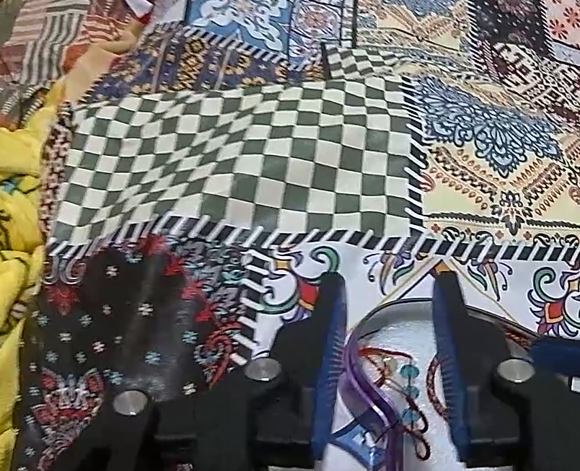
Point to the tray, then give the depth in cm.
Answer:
[365, 385], 17.1 cm

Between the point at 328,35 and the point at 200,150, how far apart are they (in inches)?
12.54

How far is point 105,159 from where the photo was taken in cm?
29.8

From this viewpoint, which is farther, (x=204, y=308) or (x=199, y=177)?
(x=199, y=177)

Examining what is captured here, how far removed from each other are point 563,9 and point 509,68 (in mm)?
228

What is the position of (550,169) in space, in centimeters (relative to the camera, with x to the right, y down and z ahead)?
(17.2, -4.1, 25.7)

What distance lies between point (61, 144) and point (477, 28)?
543mm

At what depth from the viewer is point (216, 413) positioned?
78 millimetres

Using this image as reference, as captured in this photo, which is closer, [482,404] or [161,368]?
[482,404]

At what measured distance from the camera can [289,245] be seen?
233 mm

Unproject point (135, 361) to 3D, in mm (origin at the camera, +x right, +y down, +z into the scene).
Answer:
(-79, 63, 207)

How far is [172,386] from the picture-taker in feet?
0.660

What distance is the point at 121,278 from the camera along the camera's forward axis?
231 mm

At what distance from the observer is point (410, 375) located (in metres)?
0.174

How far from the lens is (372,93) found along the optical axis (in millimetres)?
300

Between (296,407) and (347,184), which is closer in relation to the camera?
(296,407)

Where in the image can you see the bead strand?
(412, 378)

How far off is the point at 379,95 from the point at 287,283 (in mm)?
163

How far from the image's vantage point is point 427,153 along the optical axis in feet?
0.863
